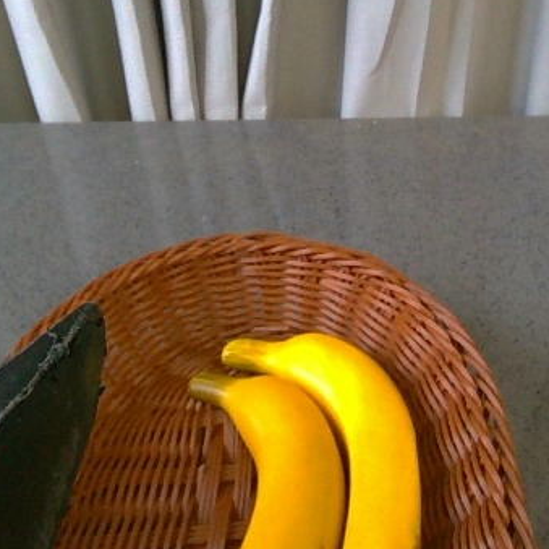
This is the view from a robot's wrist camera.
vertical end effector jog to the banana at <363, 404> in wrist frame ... 17.3 centimetres down
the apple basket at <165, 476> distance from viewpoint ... 31.2 centimetres
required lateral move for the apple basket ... left
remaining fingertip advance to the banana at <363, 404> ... 13.4 centimetres
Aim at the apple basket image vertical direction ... down
